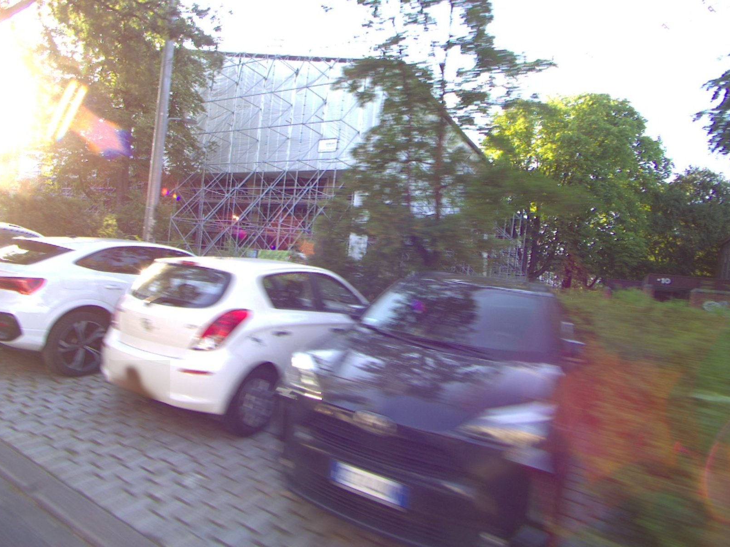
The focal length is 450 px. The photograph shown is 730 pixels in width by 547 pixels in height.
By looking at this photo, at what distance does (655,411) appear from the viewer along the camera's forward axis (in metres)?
3.79

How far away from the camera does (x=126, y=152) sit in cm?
2748

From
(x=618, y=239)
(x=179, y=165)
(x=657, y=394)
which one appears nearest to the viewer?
(x=657, y=394)

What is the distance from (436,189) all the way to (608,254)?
3943 cm

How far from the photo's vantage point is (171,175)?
30.3 m

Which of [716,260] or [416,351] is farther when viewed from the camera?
[716,260]

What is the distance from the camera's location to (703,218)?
42.5 m

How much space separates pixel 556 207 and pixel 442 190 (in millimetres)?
1938

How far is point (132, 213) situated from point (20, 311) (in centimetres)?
2243

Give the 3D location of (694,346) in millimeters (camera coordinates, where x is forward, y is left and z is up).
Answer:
(4717, -3309, -710)

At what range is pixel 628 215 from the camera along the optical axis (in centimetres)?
4003

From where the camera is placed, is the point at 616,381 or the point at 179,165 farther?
the point at 179,165

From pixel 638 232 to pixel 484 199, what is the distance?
40650 millimetres

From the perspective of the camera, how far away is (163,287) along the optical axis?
4528 millimetres

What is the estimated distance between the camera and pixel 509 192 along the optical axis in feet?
20.9

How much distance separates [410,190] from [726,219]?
47.2 m

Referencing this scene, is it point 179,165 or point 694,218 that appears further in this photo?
point 694,218

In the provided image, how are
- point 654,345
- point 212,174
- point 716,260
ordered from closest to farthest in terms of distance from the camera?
1. point 654,345
2. point 212,174
3. point 716,260

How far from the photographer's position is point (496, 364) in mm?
2795

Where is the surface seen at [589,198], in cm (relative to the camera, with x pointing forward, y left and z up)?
(597, -286, 92)

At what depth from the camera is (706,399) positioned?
3310mm

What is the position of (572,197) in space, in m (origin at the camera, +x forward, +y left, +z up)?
(6.42, -2.85, 1.01)

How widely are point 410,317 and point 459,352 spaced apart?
141cm
